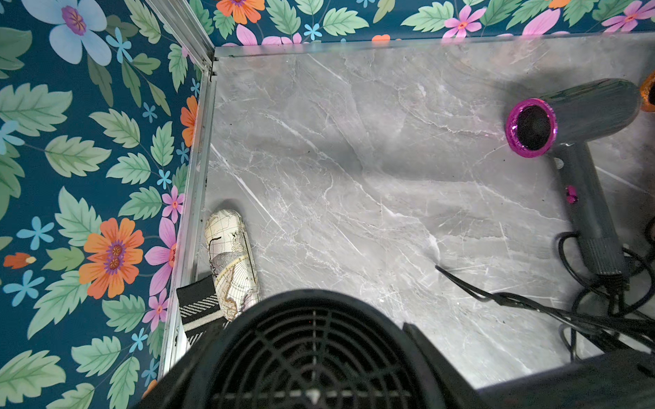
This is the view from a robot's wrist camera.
**Question:** Which is nearer to the camera, would you say: pixel (x=359, y=97) or the map-print case at pixel (x=231, y=261)?
**Answer:** Weighing pixel (x=359, y=97) against the map-print case at pixel (x=231, y=261) for camera distance, the nearer is the map-print case at pixel (x=231, y=261).

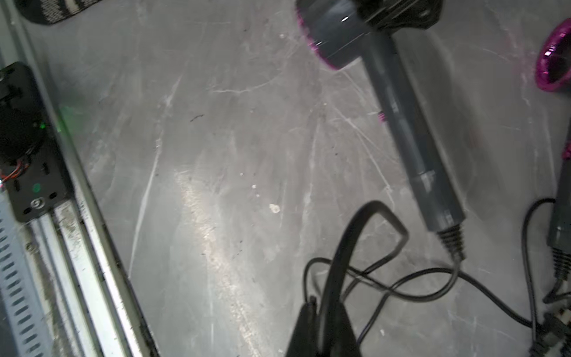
**Question:** Which is nearer to the camera, would you say: pixel (x=397, y=201) or pixel (x=159, y=9)?
**Answer:** Weighing pixel (x=397, y=201) against pixel (x=159, y=9) for camera distance, the nearer is pixel (x=397, y=201).

